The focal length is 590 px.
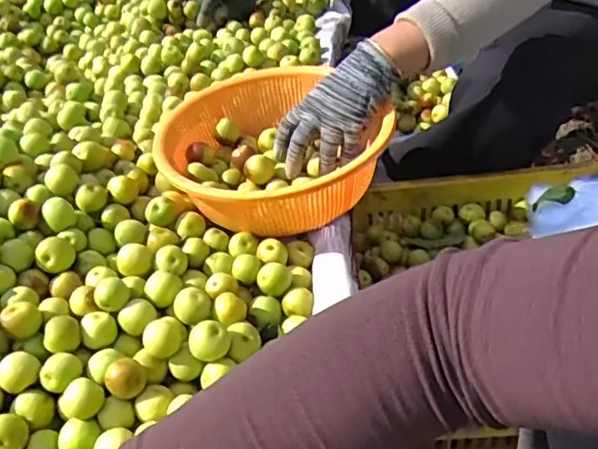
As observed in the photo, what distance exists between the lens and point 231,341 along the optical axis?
520 mm

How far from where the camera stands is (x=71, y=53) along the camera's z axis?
3.671 feet

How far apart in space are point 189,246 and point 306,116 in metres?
0.193

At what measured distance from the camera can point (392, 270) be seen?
2.769 feet

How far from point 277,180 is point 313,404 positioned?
0.408 meters

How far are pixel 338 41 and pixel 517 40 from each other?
0.386 m

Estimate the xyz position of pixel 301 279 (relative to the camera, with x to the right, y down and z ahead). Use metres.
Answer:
(0.003, 0.057, 0.611)

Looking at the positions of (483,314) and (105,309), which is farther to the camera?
(105,309)

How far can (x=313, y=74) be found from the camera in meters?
0.767

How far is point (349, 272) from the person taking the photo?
59.9 cm

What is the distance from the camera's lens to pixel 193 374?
0.519 metres

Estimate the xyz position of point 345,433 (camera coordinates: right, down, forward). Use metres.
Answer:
(0.023, 0.104, 0.295)

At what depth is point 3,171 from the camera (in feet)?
2.088

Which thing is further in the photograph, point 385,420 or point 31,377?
point 31,377

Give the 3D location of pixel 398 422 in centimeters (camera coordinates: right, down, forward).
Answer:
(4.9, 9.8, 29.1)

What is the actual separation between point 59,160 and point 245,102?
0.861 feet

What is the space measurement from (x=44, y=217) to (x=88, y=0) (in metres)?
0.845

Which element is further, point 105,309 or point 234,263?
point 234,263

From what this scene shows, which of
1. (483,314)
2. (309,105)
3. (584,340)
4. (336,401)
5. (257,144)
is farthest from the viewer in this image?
(257,144)

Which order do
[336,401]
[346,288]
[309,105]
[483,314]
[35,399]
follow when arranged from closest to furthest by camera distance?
1. [483,314]
2. [336,401]
3. [35,399]
4. [346,288]
5. [309,105]

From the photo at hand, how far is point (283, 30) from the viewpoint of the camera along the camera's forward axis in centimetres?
103.8

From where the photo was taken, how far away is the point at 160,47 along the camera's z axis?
3.180 feet

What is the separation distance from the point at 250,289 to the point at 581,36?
58.4 cm
